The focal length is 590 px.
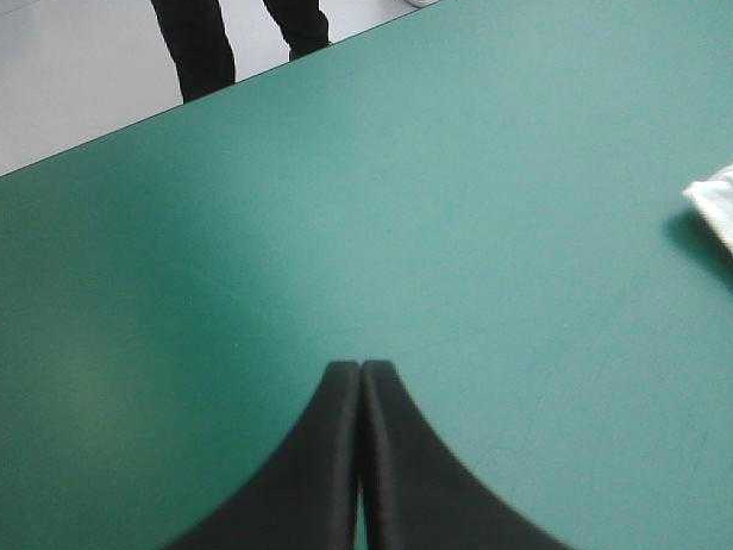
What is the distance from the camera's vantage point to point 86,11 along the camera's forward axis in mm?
1890

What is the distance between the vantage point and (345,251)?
1.775ft

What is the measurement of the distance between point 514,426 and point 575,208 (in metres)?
0.20

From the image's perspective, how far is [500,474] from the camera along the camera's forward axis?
438 mm

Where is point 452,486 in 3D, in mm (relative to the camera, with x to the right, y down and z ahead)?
(11, 26, 75)

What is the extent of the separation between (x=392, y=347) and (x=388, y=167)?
0.612ft

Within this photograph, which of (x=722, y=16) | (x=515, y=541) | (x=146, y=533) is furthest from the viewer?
(x=722, y=16)

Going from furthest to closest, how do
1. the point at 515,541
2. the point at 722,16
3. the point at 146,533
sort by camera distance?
1. the point at 722,16
2. the point at 146,533
3. the point at 515,541

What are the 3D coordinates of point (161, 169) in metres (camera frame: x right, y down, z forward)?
(-0.216, -0.111, 0.614)

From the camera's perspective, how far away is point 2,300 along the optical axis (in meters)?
0.57

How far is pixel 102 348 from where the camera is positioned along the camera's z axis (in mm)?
530

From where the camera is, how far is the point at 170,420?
492mm

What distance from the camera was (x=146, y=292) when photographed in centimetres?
55.0

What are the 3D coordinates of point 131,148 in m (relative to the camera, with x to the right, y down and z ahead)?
(-0.255, -0.138, 0.633)

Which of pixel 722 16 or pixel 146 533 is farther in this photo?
pixel 722 16

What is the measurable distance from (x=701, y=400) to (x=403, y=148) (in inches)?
13.13

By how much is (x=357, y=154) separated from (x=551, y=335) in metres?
0.26

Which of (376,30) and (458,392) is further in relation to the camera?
(376,30)

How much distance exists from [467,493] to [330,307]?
0.45 m

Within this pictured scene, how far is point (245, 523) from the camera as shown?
67 mm

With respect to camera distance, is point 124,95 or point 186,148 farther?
point 124,95

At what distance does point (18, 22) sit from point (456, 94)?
192.7cm

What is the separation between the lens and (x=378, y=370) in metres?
0.11
